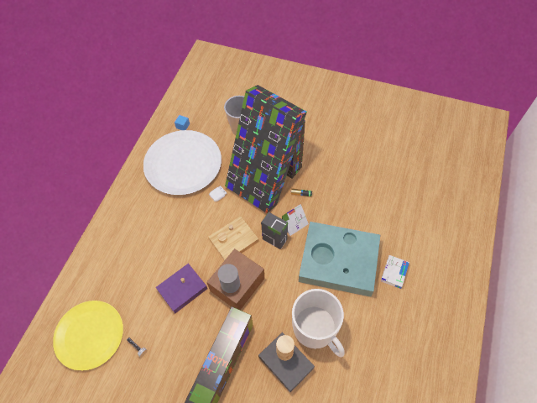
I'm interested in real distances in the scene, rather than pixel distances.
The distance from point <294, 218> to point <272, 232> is 3.3 inches.
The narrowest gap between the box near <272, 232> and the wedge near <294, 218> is 0.4 inches.
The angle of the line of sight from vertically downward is 30°.
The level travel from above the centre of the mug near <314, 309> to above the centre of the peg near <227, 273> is 7.3 inches.
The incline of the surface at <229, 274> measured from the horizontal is 0°.
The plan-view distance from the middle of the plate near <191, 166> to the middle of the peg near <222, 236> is 9.2 inches.
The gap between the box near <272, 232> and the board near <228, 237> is 0.4 inches.
